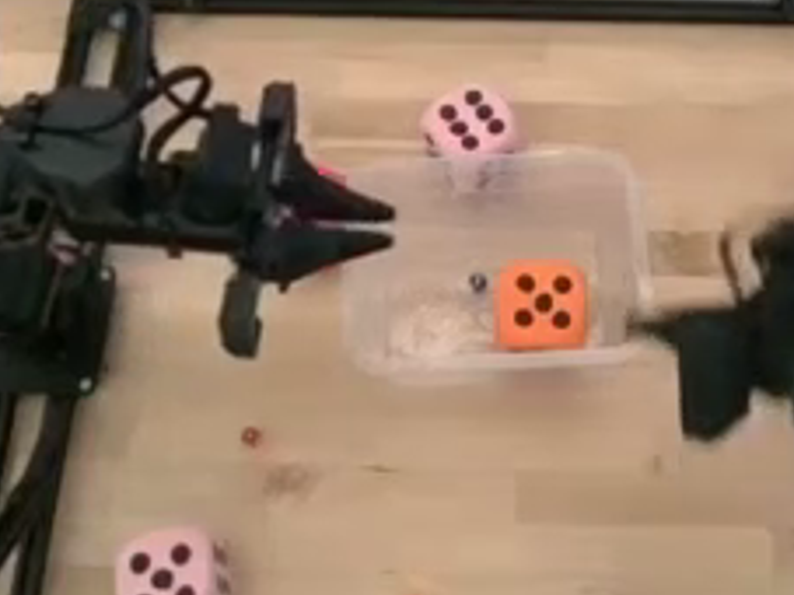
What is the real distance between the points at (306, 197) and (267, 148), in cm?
4.1
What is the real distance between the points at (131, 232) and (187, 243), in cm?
3.5
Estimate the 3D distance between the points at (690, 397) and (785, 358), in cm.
7.1
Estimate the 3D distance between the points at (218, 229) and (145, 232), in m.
0.05
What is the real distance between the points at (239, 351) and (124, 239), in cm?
10.5
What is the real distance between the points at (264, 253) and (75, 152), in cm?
12.8
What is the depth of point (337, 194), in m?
0.73
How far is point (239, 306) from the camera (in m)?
0.66
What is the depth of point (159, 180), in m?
0.70
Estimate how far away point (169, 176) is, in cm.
70.3
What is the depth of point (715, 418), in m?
0.64
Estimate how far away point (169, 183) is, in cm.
70.1
